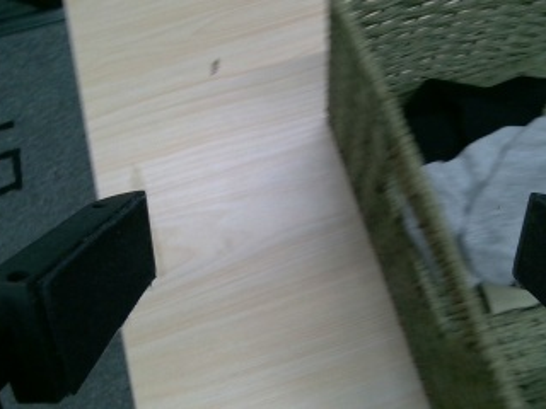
Prompt: For this image, determine the depth of the spot at x=227, y=307. [meters]
Response: The estimated depth of the spot at x=227, y=307 from the camera is 0.251 metres.

Prompt: the depth at the grey cloth at x=526, y=183? [meters]
Response: By my estimate, the grey cloth at x=526, y=183 is 0.189 metres from the camera.

Prompt: If I'm looking through this camera, how far away is the black garment at x=471, y=106? [meters]
Response: In camera coordinates, the black garment at x=471, y=106 has a depth of 0.232 metres.

Prompt: how far is the grey cloth at x=526, y=183 from the black garment at x=471, y=106 in real life
[meters]
Response: Measured point to point, the black garment at x=471, y=106 and the grey cloth at x=526, y=183 are 0.069 metres apart.

Prompt: What distance separates the spot at x=444, y=229 from the spot at x=289, y=264? [meters]
Response: The distance of the spot at x=444, y=229 from the spot at x=289, y=264 is about 0.135 metres.

Prompt: Which of these is closer to the viewer: the spot at x=111, y=82 or the spot at x=444, y=229?
Response: Measured from the camera, the closer of the spot at x=111, y=82 and the spot at x=444, y=229 is the spot at x=444, y=229.

Prompt: how far apart the spot at x=154, y=70 and the spot at x=227, y=307
[meters]
Response: From the spot at x=154, y=70 to the spot at x=227, y=307 it is 0.201 metres.

Prompt: Please compare the spot at x=154, y=70 and the spot at x=289, y=264 and say which is nearer to the camera.
Response: Of the spot at x=289, y=264 and the spot at x=154, y=70, the one nearer the lens is the spot at x=289, y=264.

